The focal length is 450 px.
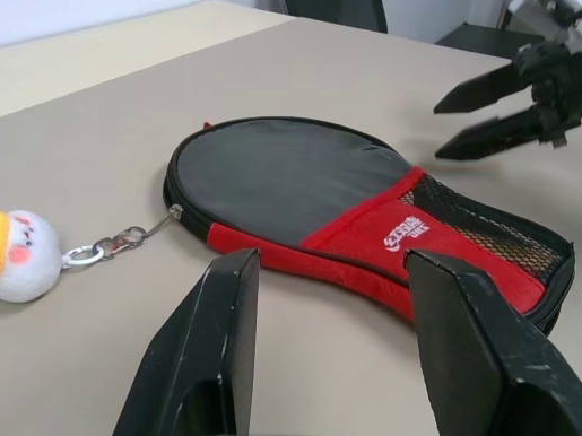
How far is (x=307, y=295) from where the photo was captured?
239 mm

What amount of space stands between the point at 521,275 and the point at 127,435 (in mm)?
225

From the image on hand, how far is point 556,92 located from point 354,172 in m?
0.142

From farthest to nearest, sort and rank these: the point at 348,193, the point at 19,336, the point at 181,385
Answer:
the point at 348,193 > the point at 19,336 > the point at 181,385

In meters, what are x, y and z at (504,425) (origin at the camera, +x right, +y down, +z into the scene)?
(0.032, 0.031, 0.064)

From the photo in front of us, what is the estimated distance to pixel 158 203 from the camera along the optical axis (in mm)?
302

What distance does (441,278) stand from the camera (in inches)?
3.32

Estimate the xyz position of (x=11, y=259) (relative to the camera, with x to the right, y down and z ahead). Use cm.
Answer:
(-13.1, 1.9, 20.8)

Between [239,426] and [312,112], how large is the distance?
1.320ft

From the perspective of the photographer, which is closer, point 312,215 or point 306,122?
point 312,215

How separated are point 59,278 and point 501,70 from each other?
0.334m

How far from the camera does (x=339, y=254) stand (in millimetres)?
240

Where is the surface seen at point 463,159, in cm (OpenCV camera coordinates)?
(13.8, -4.6, 35.3)

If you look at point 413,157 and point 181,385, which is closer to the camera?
point 181,385

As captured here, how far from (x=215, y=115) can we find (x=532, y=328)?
39.7 centimetres

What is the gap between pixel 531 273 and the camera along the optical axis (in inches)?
9.26

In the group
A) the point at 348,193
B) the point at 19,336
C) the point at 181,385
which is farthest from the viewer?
the point at 348,193

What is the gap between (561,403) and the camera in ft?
0.201

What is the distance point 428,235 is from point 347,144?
122 millimetres

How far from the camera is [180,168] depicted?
0.300 m

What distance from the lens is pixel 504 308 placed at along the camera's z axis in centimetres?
7.1

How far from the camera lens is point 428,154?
0.379m
